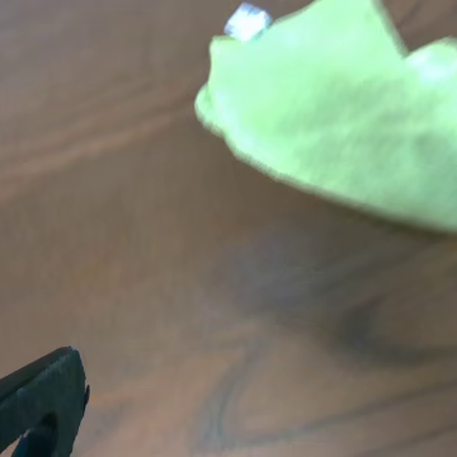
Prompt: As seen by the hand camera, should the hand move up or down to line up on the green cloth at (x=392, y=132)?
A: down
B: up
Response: B

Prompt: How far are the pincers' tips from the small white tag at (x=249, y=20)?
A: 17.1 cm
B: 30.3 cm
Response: B

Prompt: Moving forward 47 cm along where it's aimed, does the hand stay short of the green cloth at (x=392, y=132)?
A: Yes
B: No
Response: B

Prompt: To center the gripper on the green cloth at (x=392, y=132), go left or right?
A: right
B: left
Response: A

